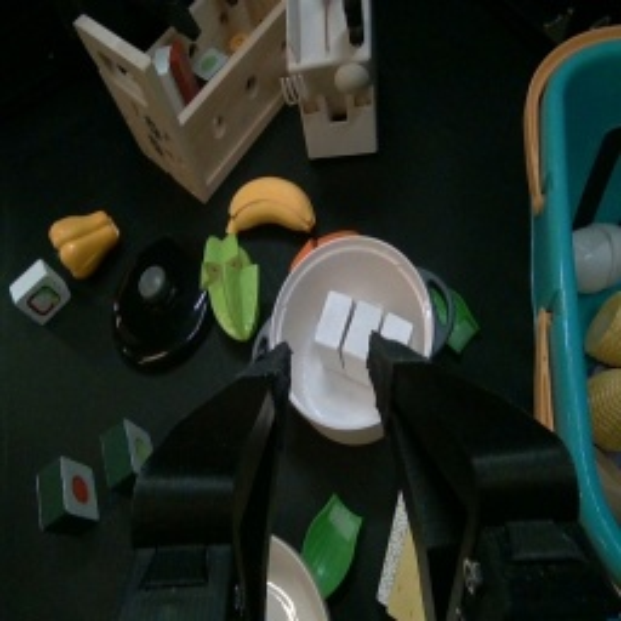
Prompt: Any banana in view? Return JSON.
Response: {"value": true}

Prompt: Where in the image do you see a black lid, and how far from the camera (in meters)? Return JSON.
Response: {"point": [158, 304], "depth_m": 0.402}

